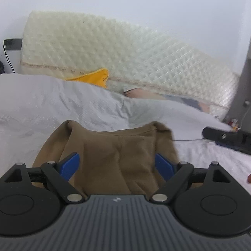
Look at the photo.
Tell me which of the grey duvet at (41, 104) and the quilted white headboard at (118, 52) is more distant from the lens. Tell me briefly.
The quilted white headboard is the more distant one.

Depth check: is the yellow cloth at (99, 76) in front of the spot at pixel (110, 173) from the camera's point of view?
Nope

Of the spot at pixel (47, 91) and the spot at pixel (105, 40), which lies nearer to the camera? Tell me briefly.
The spot at pixel (47, 91) is nearer the lens.

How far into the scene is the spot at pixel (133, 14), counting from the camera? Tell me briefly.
Estimated at 29.5in.

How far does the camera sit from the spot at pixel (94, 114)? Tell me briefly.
The spot at pixel (94, 114) sits about 23.5in away.

